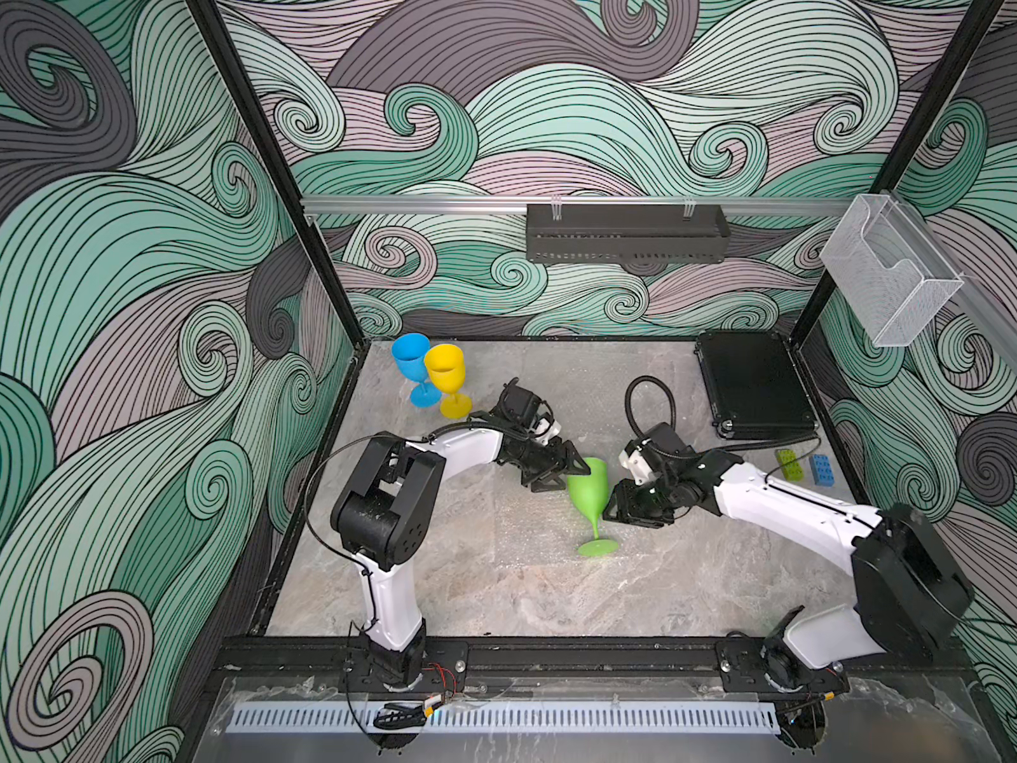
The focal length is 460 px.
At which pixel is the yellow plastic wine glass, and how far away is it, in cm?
(445, 362), 102.0 cm
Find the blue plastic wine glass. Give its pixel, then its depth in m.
(410, 350), 0.992 m
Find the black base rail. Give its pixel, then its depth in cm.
(595, 656), 76.4 cm
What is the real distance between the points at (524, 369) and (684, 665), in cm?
70.1
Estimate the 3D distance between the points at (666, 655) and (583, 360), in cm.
67.1
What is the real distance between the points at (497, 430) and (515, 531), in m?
0.302
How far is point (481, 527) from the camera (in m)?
0.907
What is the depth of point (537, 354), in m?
1.199
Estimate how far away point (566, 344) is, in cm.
124.1
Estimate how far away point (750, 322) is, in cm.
125.7
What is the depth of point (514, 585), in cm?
83.7
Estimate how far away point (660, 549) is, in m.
0.879
